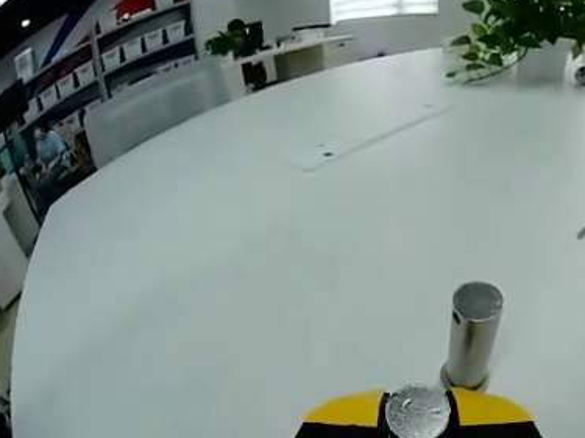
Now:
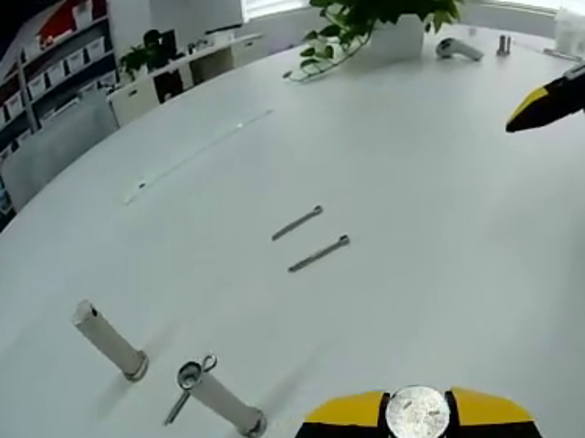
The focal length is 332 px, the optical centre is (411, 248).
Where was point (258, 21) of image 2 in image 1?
[347, 23]
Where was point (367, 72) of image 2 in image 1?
[527, 87]
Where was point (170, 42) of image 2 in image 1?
[257, 33]
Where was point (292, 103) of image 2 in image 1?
[475, 104]
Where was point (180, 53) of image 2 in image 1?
[267, 45]
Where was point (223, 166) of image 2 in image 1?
[447, 152]
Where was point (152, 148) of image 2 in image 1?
[310, 120]
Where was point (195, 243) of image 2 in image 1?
[478, 229]
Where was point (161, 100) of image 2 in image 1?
[243, 89]
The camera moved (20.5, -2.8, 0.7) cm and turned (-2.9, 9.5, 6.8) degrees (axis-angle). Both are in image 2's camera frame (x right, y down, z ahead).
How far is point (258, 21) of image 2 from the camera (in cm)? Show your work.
In image 1: (347, 23)
Lens distortion: too large to triangulate
Depth by eye: about 284.8 cm
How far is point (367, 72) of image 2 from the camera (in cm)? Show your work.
In image 1: (527, 87)
Lens distortion: too large to triangulate
Depth by eye: about 66.0 cm
